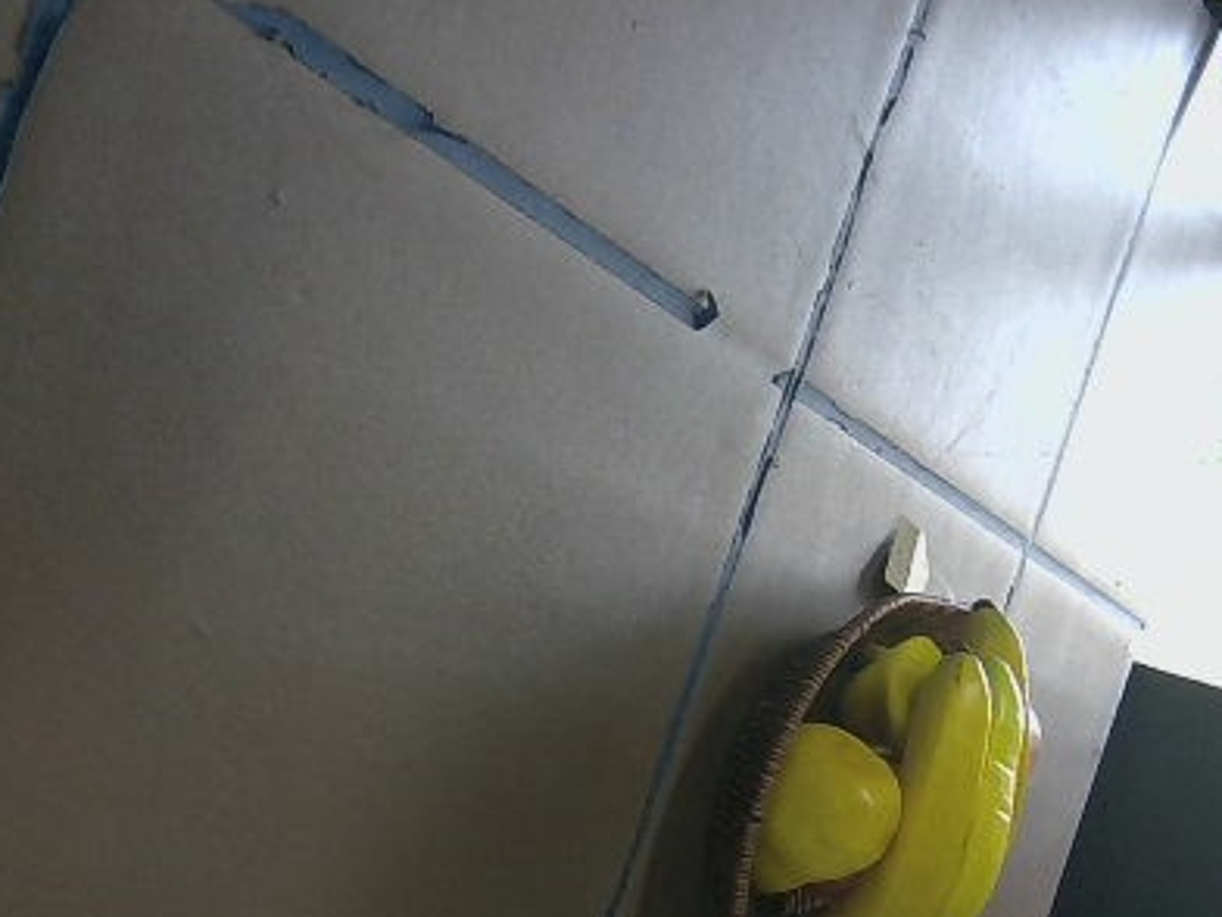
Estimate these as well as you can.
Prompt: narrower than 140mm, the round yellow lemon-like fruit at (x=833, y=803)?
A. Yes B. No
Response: A.

